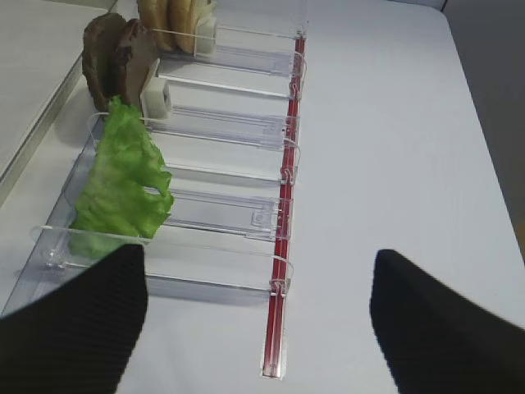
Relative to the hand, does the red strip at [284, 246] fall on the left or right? Right
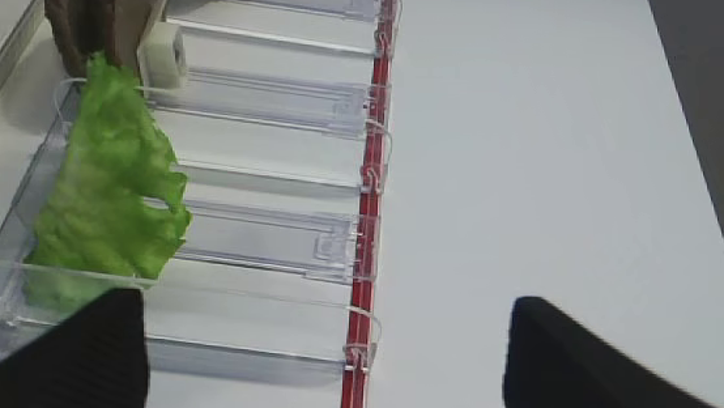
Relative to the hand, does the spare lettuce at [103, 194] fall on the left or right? Left
